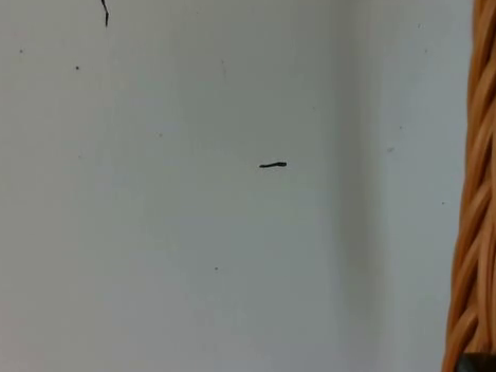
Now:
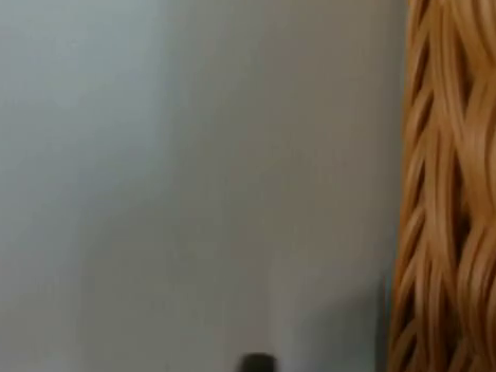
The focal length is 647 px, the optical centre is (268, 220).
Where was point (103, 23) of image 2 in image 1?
out of view
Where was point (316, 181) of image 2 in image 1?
out of view
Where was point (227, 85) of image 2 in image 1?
out of view
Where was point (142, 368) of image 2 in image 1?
out of view
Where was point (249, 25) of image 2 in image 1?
out of view
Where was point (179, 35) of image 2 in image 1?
out of view
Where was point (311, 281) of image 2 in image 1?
out of view
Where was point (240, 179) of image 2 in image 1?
out of view
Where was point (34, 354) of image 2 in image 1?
out of view
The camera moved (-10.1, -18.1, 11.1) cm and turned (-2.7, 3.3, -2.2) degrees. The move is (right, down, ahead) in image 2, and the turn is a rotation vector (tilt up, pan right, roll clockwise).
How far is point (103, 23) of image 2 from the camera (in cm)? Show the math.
Same point in image 1: out of view, so can't triangulate
Depth ≈ 10.3 cm
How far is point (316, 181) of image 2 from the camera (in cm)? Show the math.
Same point in image 1: out of view, so can't triangulate
Depth ≈ 12.8 cm
